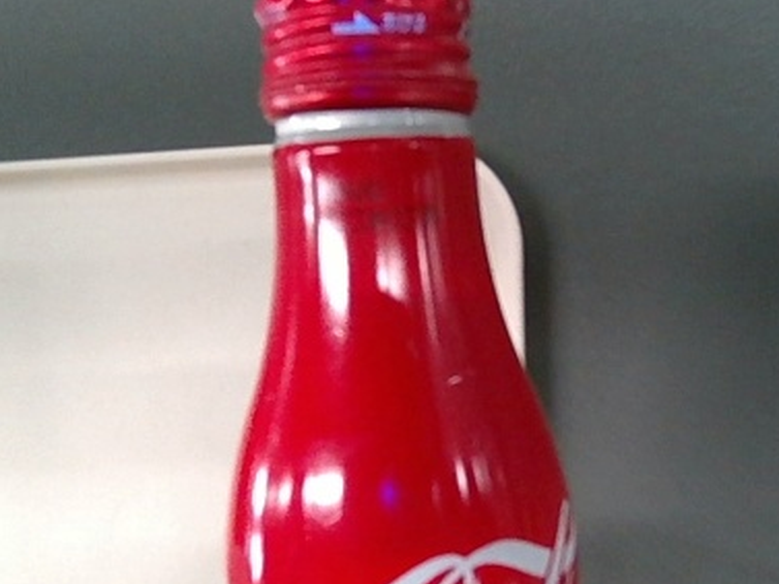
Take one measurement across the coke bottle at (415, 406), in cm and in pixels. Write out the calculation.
Physical size ≈ 3.8 cm
Edges: (251, 410), (536, 404)
Size in the image = √((536 - 251)² + (410 - 404)²) = 285 px
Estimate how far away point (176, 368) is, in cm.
27.0
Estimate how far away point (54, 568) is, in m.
0.284
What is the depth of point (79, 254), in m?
0.273
